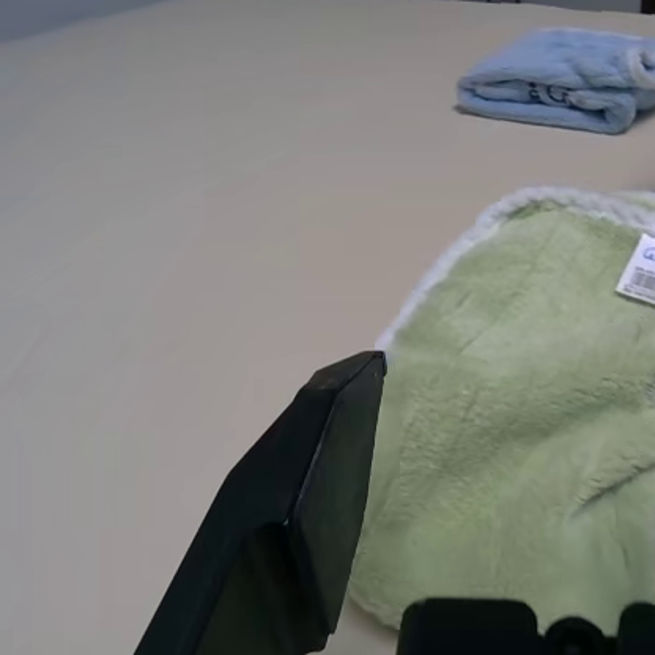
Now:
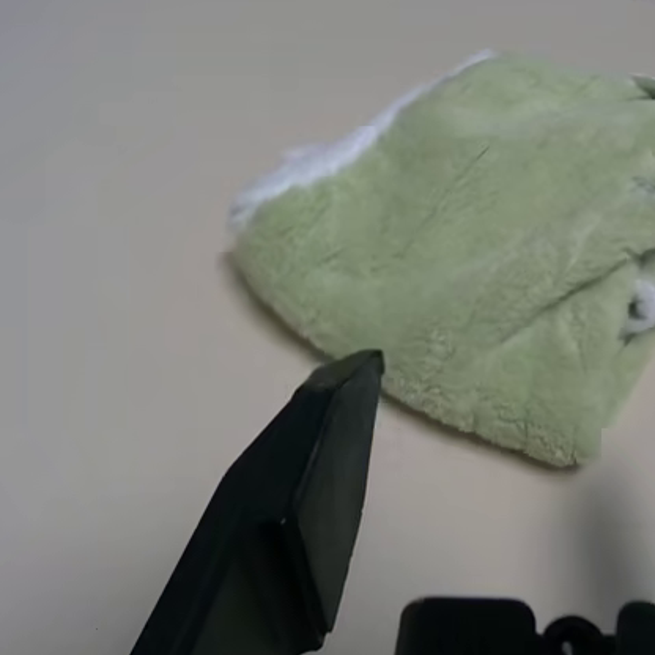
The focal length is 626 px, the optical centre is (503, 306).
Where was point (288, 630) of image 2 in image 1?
on the gripper
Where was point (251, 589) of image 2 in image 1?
on the gripper
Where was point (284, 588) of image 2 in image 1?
on the gripper
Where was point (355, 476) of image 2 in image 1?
on the gripper
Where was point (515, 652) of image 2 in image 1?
on the gripper
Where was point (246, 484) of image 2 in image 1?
on the gripper
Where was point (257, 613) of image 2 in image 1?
on the gripper
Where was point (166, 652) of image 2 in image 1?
on the gripper
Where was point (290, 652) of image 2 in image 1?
on the gripper
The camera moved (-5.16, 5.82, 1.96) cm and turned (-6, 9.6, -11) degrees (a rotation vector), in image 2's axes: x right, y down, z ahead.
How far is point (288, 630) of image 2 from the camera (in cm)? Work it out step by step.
Same point in image 1: it moves with the camera, so can't triangulate
Depth ≈ 7.7 cm
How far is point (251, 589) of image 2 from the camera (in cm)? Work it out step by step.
Same point in image 1: it moves with the camera, so can't triangulate
Depth ≈ 6.8 cm
